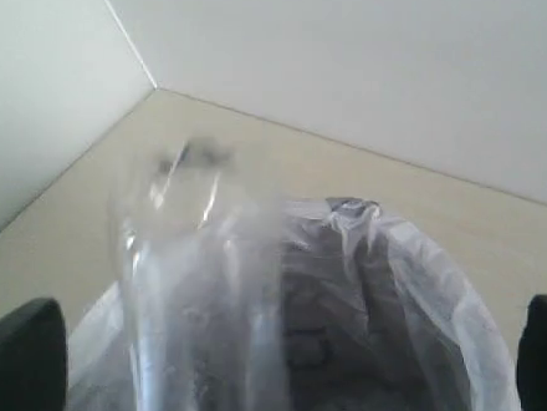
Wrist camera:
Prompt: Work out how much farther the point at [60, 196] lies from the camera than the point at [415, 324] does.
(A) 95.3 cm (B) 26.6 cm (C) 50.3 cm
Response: C

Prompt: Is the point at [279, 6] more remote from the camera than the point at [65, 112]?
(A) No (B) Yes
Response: A

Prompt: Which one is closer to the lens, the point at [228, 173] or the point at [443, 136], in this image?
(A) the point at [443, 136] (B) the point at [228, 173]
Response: A

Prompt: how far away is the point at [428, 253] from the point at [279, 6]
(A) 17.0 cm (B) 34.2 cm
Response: B

